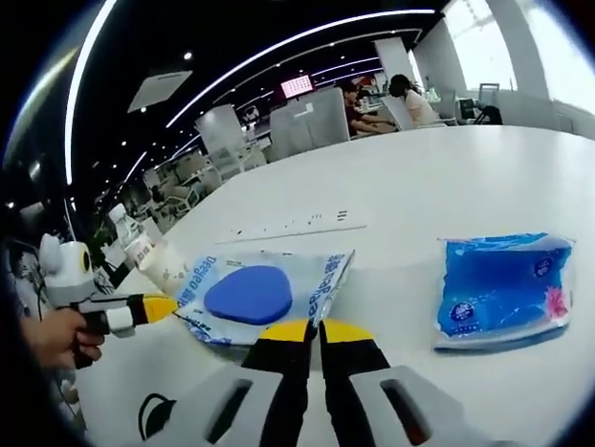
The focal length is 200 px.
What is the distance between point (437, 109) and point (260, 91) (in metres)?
4.746

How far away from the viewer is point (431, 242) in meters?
0.184

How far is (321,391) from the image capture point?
0.357ft

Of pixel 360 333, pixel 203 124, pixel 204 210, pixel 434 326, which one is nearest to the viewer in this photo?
pixel 360 333

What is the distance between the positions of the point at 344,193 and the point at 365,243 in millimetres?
154

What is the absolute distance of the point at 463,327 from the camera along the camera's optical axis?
0.087 meters

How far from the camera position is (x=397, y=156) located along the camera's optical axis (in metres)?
0.434

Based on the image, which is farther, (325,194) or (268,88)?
(268,88)

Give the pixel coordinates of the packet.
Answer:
[252, 295]

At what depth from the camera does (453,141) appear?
0.414m

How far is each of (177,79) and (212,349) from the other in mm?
4084

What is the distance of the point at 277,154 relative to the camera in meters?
1.075

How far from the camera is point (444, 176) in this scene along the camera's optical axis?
283 millimetres

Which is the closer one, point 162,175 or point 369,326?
point 369,326

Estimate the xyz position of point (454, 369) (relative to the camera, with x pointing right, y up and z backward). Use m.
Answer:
(0.104, -0.100, -0.077)

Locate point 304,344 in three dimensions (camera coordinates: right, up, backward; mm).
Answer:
(3, -57, -83)

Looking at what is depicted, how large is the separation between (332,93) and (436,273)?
91.9 centimetres

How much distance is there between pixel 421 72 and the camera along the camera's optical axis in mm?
3587

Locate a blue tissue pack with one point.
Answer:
[505, 288]
